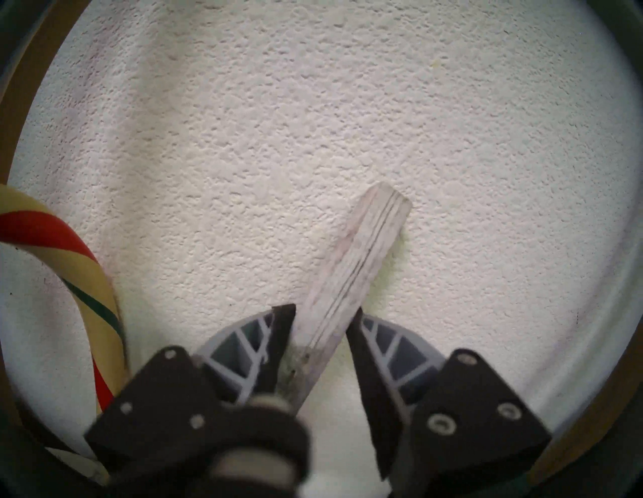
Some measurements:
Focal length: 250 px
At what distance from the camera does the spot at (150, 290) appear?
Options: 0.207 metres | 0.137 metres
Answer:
0.137 metres
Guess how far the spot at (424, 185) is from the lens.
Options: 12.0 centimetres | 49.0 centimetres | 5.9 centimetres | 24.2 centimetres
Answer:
12.0 centimetres
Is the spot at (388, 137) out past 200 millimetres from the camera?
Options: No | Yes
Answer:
No
